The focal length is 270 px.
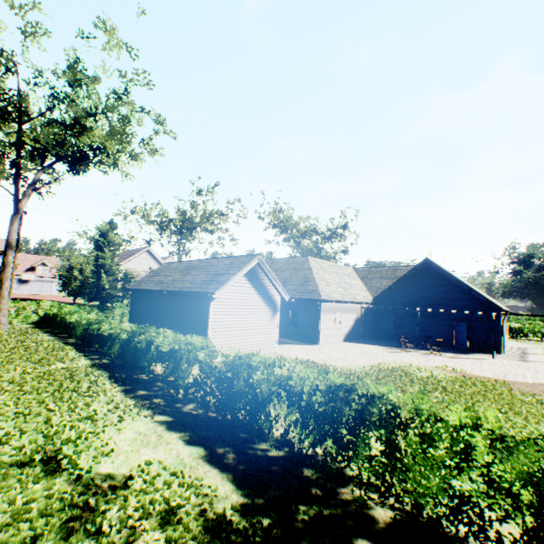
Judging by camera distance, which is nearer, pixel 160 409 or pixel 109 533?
pixel 109 533

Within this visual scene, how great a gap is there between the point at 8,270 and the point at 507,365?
34017 mm

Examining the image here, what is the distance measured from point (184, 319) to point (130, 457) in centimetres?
1008

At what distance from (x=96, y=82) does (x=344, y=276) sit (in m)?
26.3

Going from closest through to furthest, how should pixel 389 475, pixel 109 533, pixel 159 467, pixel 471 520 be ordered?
1. pixel 109 533
2. pixel 471 520
3. pixel 389 475
4. pixel 159 467

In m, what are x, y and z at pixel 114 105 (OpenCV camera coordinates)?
(-12.00, -12.65, 20.70)

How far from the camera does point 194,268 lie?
18016 millimetres

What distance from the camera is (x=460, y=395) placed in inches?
414

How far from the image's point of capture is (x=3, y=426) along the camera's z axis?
5.52 meters

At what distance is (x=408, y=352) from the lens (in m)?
19.7

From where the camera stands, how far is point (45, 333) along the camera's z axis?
18688mm

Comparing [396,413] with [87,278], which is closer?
[396,413]

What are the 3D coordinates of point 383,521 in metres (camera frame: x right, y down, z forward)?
(1.74, 3.89, 4.24)

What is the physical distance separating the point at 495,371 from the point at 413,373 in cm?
555

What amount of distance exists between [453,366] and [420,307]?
33.5 feet

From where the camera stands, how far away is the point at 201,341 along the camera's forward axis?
9227 mm

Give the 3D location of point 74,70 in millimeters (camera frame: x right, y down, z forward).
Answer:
(-12715, -12934, 17500)

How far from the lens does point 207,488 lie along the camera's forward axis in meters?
4.58

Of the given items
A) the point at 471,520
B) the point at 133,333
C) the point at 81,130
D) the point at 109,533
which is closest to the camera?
the point at 109,533

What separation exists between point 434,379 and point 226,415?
416 inches

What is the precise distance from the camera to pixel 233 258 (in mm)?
16406

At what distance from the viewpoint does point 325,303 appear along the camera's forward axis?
69.5 ft

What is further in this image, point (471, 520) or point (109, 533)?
point (471, 520)
